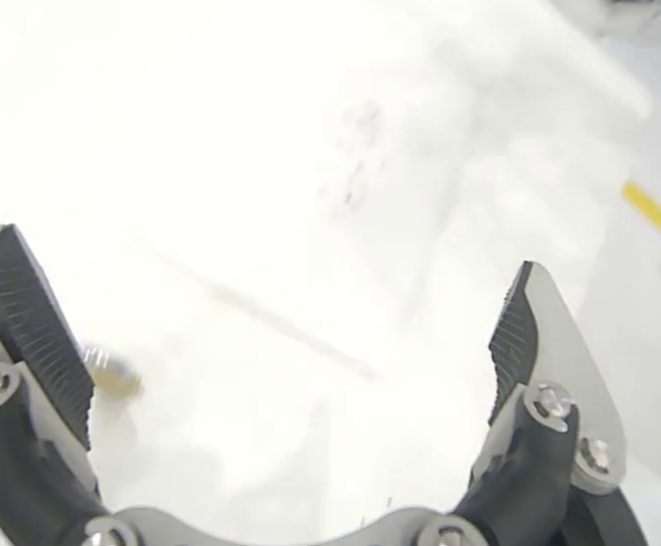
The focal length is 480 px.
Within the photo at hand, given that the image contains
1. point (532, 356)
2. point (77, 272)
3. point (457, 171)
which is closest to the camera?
point (532, 356)

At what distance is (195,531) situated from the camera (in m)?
0.064

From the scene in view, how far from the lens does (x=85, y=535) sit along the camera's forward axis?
0.061m

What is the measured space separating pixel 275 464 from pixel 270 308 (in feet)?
0.301

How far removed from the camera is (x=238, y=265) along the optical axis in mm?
305

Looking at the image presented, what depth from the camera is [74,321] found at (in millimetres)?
254

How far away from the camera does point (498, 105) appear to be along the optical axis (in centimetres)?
47.3

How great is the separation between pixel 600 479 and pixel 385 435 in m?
0.234

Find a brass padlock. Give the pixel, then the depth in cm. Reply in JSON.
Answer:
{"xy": [113, 376], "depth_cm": 24.4}

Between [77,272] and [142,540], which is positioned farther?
[77,272]

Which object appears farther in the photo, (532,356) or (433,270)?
(433,270)

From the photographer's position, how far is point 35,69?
0.295 meters

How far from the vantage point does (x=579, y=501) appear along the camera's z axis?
8.5 centimetres

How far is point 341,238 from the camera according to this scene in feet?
1.122

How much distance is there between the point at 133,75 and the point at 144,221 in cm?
11.8

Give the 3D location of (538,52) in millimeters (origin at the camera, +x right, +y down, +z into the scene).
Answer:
(237, -251, 541)

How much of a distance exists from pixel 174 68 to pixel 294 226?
152 mm

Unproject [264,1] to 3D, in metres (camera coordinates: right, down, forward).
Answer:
(-0.058, -0.240, 0.401)
